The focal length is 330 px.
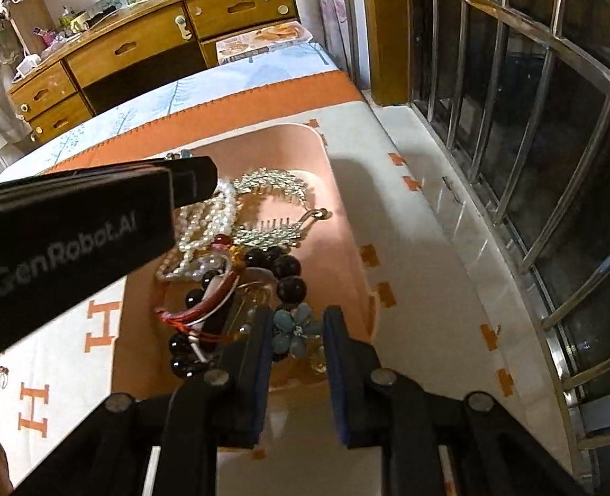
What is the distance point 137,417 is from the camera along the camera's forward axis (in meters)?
0.066

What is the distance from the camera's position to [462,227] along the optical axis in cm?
61.6

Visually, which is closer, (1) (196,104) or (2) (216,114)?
(2) (216,114)

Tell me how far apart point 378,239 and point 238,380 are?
0.480 feet

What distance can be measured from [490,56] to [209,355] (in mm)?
598

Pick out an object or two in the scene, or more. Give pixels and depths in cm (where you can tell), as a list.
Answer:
- pearl necklace (201,231)
- blue flower ornament (293,326): 12.2 cm
- dark bead bracelet (280,273)
- tray (343,226)

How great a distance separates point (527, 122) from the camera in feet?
1.293

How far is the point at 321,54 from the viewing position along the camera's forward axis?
0.380m

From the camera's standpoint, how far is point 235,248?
18.6 centimetres

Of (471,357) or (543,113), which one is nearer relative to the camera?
(471,357)

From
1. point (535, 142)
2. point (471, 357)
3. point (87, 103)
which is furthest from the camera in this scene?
point (87, 103)

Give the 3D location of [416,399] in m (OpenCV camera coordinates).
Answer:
(0.028, 0.038, 0.071)

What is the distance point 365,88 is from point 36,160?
101.6cm

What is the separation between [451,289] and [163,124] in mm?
350

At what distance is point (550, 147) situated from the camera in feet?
1.165

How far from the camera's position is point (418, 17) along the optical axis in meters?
0.616

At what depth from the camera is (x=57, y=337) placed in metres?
0.202

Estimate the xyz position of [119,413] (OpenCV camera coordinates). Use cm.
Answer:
(-4.5, 4.1, 6.2)
